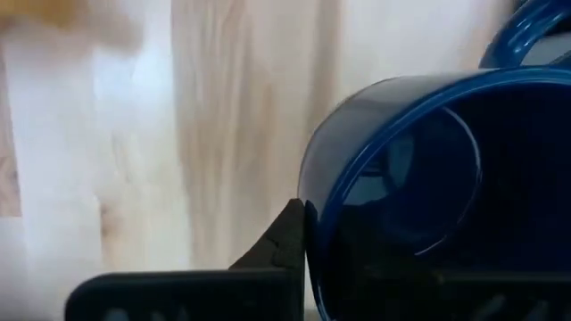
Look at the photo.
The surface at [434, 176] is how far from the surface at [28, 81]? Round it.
roughly 24 cm
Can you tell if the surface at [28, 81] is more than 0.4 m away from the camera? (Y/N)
N
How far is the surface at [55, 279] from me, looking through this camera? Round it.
roughly 20 cm
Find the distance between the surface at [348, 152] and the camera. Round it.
roughly 8 cm
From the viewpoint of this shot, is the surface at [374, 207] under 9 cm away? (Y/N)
N
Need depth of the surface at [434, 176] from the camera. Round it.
roughly 15 cm
